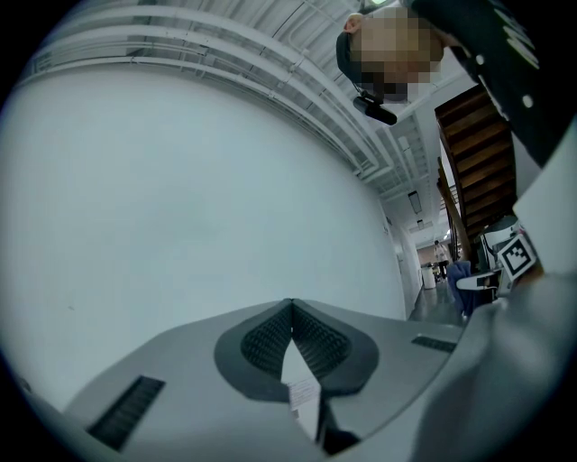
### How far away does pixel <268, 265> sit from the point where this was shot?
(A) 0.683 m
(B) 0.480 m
(B)

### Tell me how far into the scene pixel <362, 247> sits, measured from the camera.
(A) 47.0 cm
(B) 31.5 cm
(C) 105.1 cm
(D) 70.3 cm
(C)

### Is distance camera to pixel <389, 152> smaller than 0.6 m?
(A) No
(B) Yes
(A)

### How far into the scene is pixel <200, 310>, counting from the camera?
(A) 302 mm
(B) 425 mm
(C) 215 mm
(A)

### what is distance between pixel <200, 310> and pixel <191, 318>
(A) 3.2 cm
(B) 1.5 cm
(A)

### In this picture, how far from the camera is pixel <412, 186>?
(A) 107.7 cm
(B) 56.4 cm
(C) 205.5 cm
(C)

